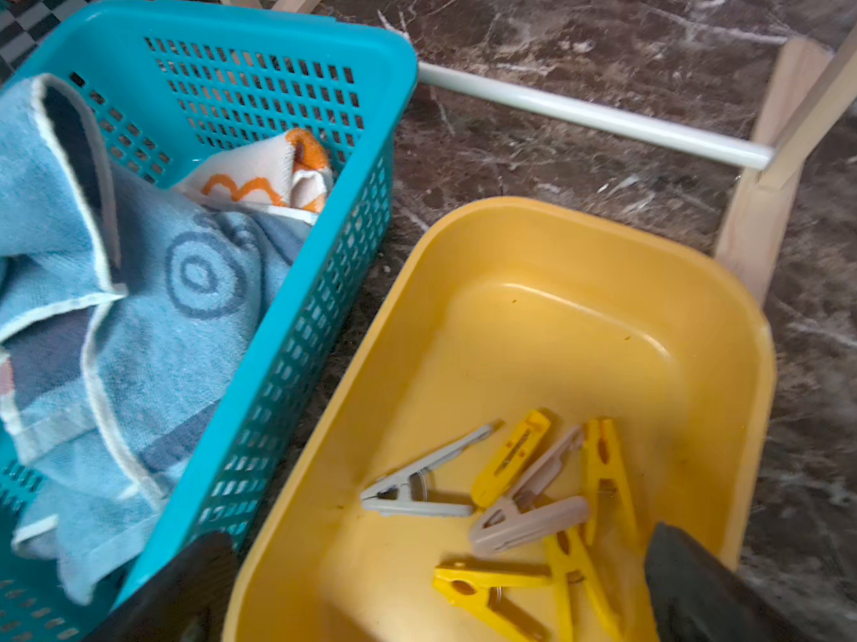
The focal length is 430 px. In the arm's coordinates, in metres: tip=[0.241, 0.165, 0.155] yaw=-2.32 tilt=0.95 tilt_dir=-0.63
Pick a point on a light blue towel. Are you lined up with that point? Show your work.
Light blue towel: at (113, 288)
Where the gripper would land if lowered straight down: (476, 547)
Error right in the image: about -0.153 m
Error up in the image: about 0.095 m
Image right, in the arm's axes = (cos(yaw), sin(yaw)) = (cos(-2.32), sin(-2.32)) = (-0.681, -0.732)
Image up, in the arm's axes = (-sin(yaw), cos(yaw)) = (0.732, -0.681)
Move = error right * image right + error up * image up = -0.153 * (-0.681, -0.732) + 0.095 * (0.732, -0.681) = (0.174, 0.047) m
Target = tip + move = (0.241, 0.165) + (0.174, 0.047) = (0.415, 0.212) m
Length of the move = sqrt(0.174^2 + 0.047^2) = 0.180 m
Lined up (within 0.02 m)? 0.180 >= 0.02, so no
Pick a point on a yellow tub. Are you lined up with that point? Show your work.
Yellow tub: at (552, 309)
Where the gripper would land if lowered straight down: (476, 547)
Error right in the image: about 0.049 m
Error up in the image: about 0.115 m
Image right, in the arm's axes = (cos(yaw), sin(yaw)) = (cos(-2.32), sin(-2.32)) = (-0.681, -0.732)
Image up, in the arm's axes = (-sin(yaw), cos(yaw)) = (0.732, -0.681)
Move = error right * image right + error up * image up = 0.049 * (-0.681, -0.732) + 0.115 * (0.732, -0.681) = (0.051, -0.114) m
Target = tip + move = (0.241, 0.165) + (0.051, -0.114) = (0.292, 0.051) m
Length of the move = sqrt(0.051^2 + (-0.114)^2) = 0.125 m
Lined up (within 0.02 m)? 0.125 >= 0.02, so no
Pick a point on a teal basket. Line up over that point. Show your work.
Teal basket: at (194, 78)
Where the gripper would land if lowered straight down: (476, 547)
Error right in the image: about -0.175 m
Error up in the image: about 0.260 m
Image right, in the arm's axes = (cos(yaw), sin(yaw)) = (cos(-2.32), sin(-2.32)) = (-0.681, -0.732)
Image up, in the arm's axes = (-sin(yaw), cos(yaw)) = (0.732, -0.681)
Move = error right * image right + error up * image up = -0.175 * (-0.681, -0.732) + 0.260 * (0.732, -0.681) = (0.309, -0.049) m
Target = tip + move = (0.241, 0.165) + (0.309, -0.049) = (0.550, 0.116) m
Length of the move = sqrt(0.309^2 + (-0.049)^2) = 0.313 m
Lined up already (within 0.02 m)? 0.313 >= 0.02, so no
